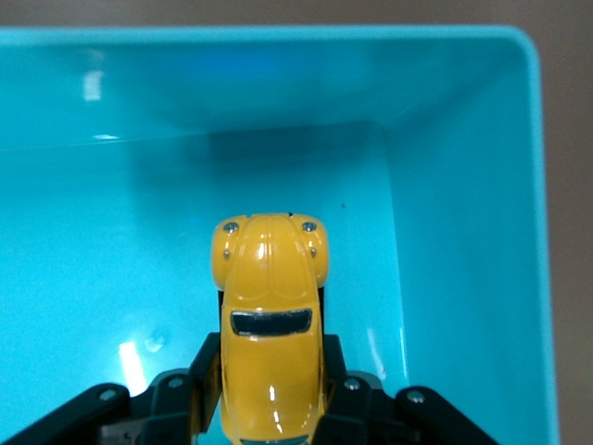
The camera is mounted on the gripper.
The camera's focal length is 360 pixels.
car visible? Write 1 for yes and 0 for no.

1

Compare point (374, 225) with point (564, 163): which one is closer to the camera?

Point (374, 225), by the look of it.

